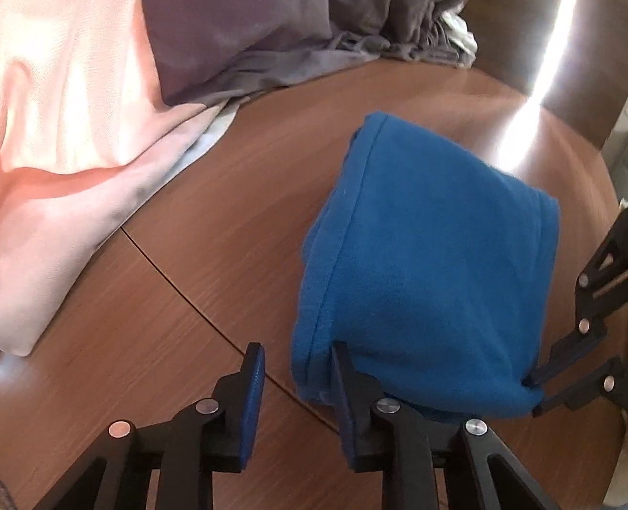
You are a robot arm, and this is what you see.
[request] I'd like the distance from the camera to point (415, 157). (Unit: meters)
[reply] 0.165
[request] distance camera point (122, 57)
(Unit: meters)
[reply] 0.172
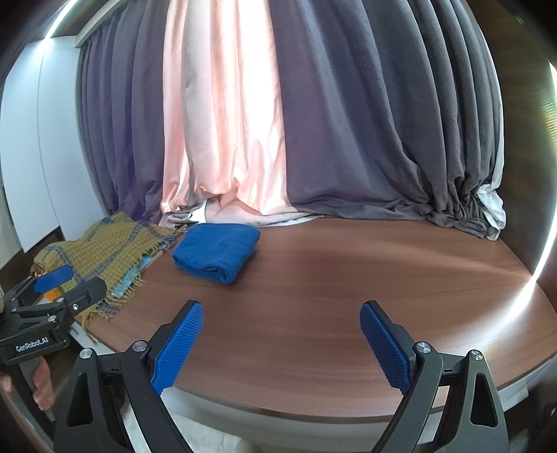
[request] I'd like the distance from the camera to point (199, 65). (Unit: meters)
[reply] 0.443
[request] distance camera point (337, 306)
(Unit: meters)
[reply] 0.386
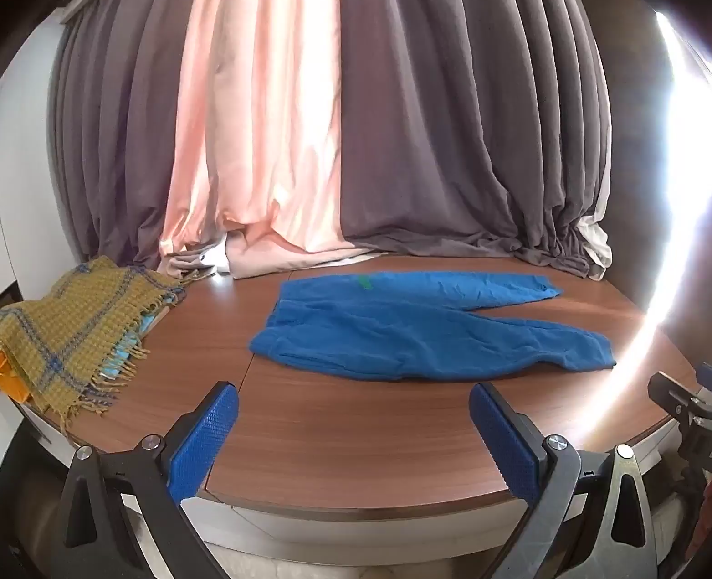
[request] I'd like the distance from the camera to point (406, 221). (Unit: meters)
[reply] 0.678
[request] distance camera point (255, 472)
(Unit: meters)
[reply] 0.242
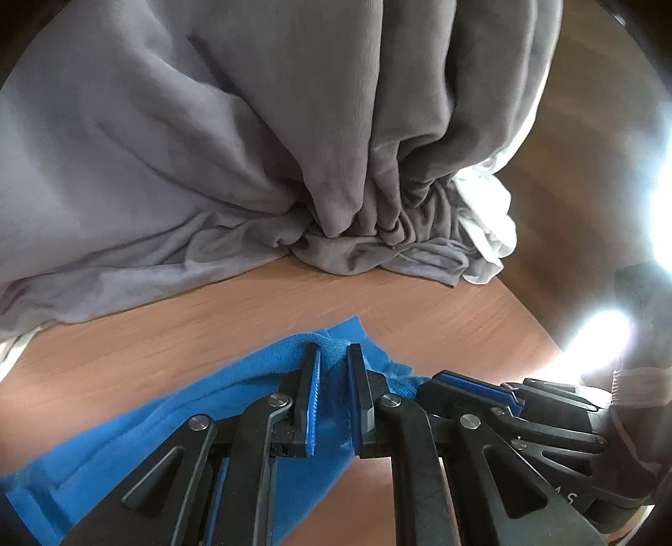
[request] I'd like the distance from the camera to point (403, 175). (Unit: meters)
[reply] 0.257
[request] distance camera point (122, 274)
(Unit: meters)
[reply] 0.207
